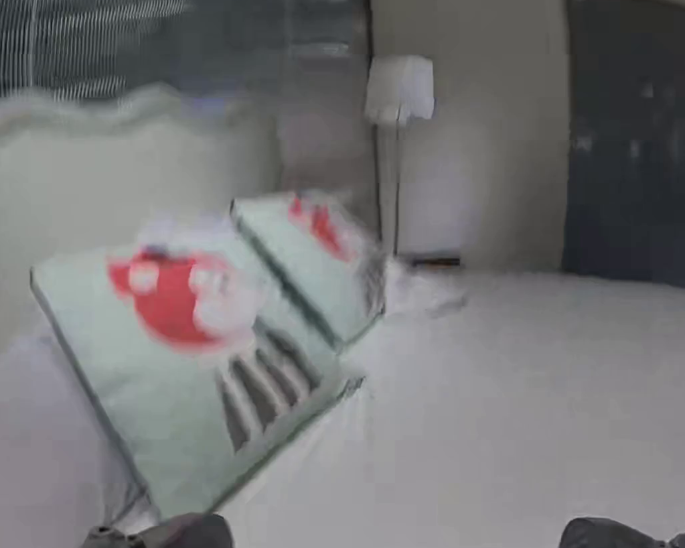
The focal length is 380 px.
Prompt: By what amount is the spot at (x=387, y=149) deeper than the spot at (x=296, y=439)? (in m) Leave out the unit.
Response: 2.18

Prompt: depth from camera for the spot at (x=681, y=346)
(in m) Leave out the unit.
Response: 0.62

Prompt: Find the distance between the spot at (x=460, y=87) and the camera. (in m) Leave out the unit.
Response: 2.42

Prompt: is the spot at (x=257, y=195) more distant from the lens than the spot at (x=669, y=163)
Write 1 for yes and 0 for no.
Response: 0

Prompt: For this image, determine the depth of the spot at (x=419, y=39). (in m) Leave out the unit.
Response: 2.43

